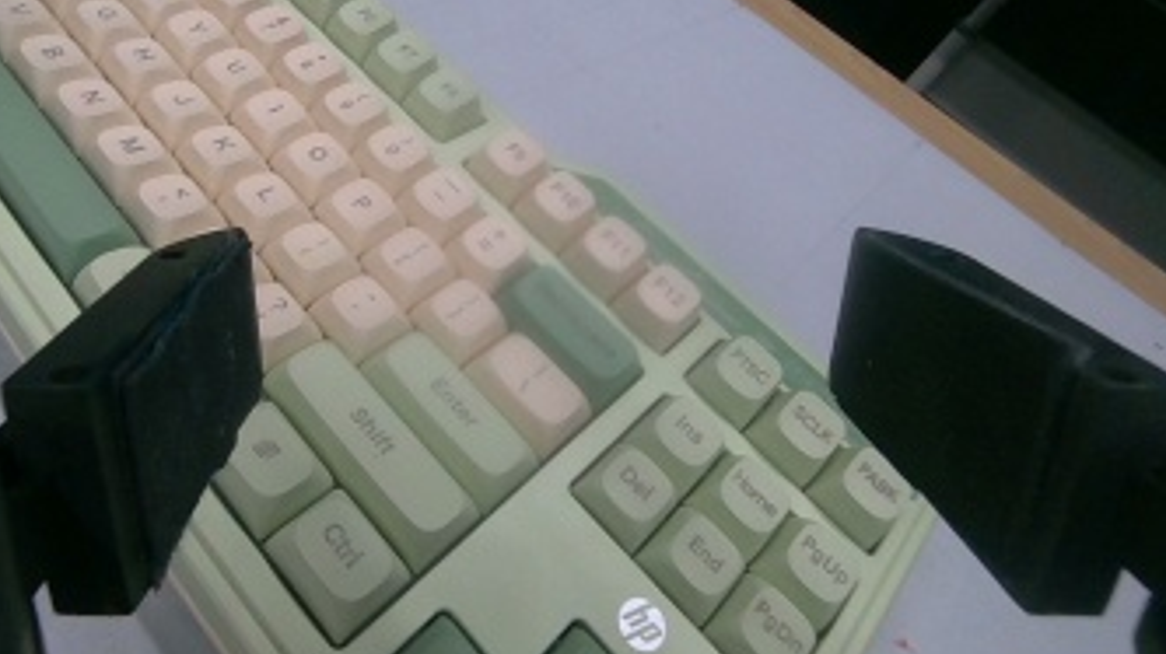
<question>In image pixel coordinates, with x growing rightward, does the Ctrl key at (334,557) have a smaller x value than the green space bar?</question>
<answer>No</answer>
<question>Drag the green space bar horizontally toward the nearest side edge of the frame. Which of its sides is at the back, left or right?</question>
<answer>Right</answer>
